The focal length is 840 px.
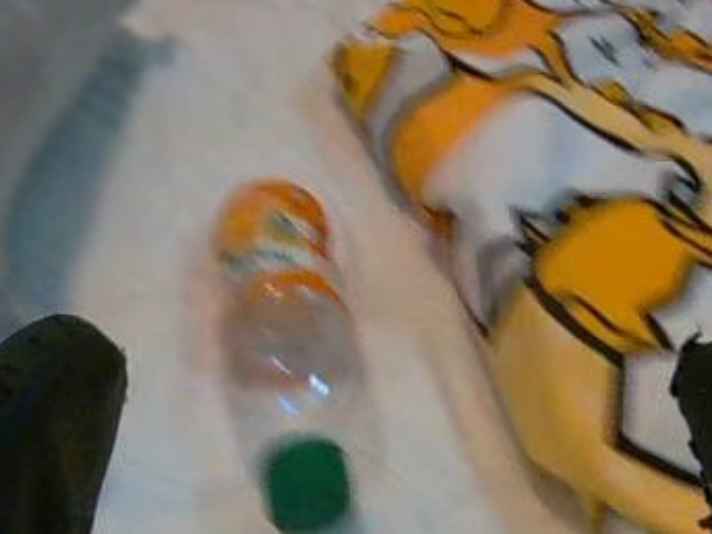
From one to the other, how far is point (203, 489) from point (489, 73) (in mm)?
254

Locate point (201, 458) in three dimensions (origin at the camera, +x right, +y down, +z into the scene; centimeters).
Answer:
(-5.8, 7.2, 31.1)

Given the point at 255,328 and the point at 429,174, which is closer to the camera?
the point at 255,328

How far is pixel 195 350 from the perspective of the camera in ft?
1.160

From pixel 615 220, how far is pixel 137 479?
211mm

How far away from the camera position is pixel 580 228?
0.338 metres

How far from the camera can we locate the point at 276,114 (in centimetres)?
52.0

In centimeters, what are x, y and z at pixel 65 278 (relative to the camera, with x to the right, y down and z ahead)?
(-13.4, 0.6, 38.5)

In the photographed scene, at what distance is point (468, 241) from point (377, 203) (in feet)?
0.346

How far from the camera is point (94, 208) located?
43.1 cm

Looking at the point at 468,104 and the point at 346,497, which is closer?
the point at 346,497

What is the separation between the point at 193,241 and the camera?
0.414m

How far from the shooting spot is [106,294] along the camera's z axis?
1.240ft

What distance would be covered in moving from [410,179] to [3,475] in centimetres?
35.8

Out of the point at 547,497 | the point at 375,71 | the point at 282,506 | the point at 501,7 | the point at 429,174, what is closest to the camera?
the point at 282,506

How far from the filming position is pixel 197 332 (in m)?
0.363

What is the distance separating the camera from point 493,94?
0.414 metres

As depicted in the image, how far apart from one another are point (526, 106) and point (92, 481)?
339 mm

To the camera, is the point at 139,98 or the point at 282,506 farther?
the point at 139,98

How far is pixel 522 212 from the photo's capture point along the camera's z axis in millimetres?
346

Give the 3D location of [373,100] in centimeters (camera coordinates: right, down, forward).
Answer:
(0.9, -9.0, 46.4)

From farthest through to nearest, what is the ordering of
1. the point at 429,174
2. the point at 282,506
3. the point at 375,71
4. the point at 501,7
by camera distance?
the point at 501,7
the point at 375,71
the point at 429,174
the point at 282,506

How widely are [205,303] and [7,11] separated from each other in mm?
150
